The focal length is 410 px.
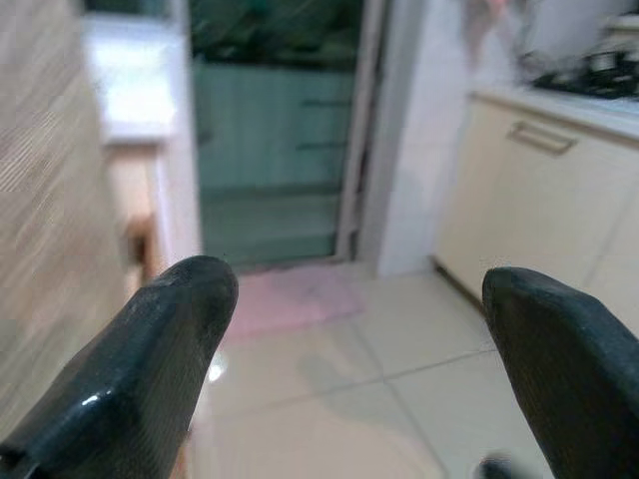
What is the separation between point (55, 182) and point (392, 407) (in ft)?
3.252

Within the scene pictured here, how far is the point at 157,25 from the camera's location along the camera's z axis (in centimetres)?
90.3

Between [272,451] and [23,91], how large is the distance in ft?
2.958

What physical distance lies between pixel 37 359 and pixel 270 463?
0.844m

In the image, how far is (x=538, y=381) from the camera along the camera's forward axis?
0.251ft

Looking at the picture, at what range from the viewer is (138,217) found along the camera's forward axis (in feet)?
1.955

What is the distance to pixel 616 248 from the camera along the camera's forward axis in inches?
36.57

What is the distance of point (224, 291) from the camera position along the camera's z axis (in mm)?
92

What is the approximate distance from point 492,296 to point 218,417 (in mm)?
991

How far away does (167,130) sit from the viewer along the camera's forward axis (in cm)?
54.3

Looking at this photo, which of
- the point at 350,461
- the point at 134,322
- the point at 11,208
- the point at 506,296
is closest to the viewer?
the point at 134,322

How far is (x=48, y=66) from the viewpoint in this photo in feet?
0.738

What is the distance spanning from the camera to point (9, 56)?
0.176 m

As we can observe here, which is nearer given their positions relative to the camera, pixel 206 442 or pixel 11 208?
pixel 11 208

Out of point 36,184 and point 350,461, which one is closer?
point 36,184

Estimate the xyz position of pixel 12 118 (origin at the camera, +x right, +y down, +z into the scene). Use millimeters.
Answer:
(-132, -53, 170)

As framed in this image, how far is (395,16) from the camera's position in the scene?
44.46 inches

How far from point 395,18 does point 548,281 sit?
123.8 cm

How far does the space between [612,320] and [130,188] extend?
0.605 metres

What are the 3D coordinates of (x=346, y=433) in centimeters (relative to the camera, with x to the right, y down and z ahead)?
(5.7, 45.6, 95.6)

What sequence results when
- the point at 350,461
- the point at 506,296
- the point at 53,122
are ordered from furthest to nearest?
the point at 350,461 > the point at 53,122 > the point at 506,296

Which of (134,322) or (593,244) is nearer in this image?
(134,322)

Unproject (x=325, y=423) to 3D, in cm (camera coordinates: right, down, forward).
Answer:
(0.7, 43.9, 97.2)
